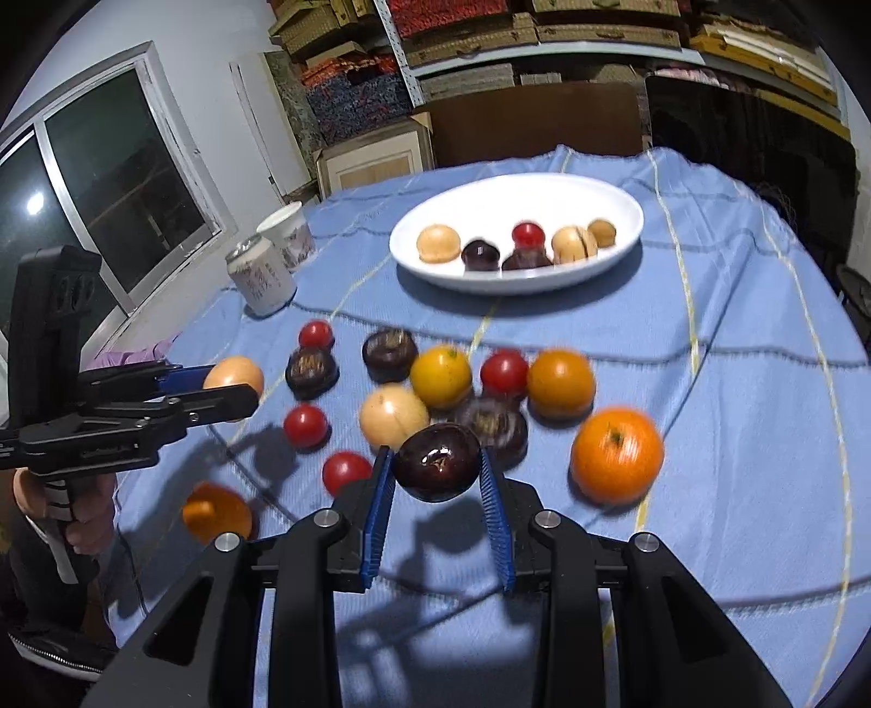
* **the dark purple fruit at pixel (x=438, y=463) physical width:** 3.1 centimeters
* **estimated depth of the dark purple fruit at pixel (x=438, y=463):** 10.6 centimeters
